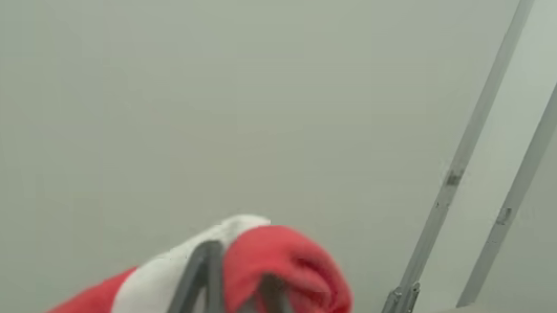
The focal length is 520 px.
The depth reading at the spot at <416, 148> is 1.051 m.
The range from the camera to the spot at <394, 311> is 1.251 m.
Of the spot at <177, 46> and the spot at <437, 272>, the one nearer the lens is the spot at <177, 46>.
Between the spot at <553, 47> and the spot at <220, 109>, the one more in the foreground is the spot at <220, 109>.
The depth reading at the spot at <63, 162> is 0.567 m.
